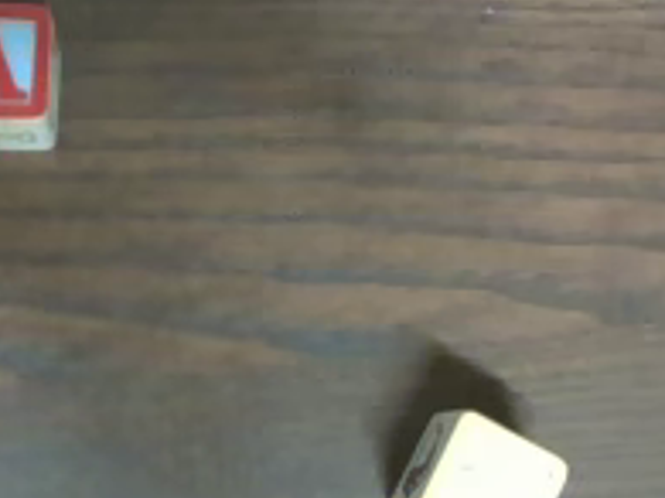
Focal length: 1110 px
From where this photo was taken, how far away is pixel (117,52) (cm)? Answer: 30.9 centimeters
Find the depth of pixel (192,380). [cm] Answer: 29.7 centimeters
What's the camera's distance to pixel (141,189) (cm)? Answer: 30.4 centimeters
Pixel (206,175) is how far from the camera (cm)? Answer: 30.7 centimeters
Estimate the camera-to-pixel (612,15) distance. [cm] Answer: 33.7 centimeters
